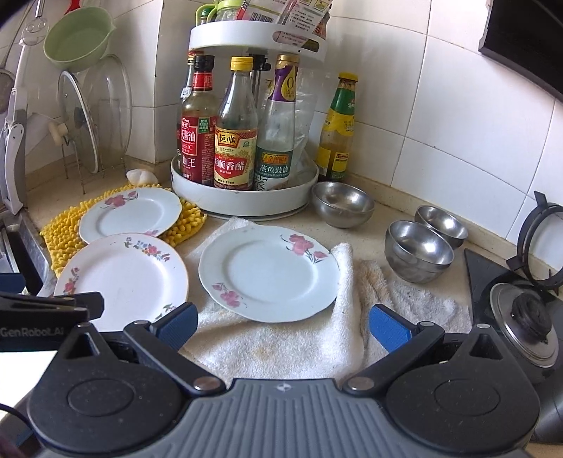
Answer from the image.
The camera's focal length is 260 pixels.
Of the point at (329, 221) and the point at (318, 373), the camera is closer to the point at (318, 373).
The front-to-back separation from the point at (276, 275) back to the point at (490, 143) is 2.8 in.
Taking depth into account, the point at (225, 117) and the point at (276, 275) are 9.2 in apart.
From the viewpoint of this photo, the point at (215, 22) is 10.7 in away.
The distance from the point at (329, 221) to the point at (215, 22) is 14.9 in.
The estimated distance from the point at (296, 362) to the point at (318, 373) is 1.0 in.
